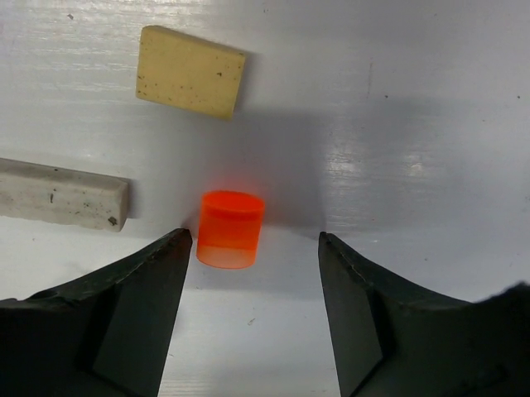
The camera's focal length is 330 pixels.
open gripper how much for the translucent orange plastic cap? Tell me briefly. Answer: The translucent orange plastic cap has a width of 0.025 m.
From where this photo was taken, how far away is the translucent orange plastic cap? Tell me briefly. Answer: From the viewpoint of this photo, the translucent orange plastic cap is 0.134 m away.
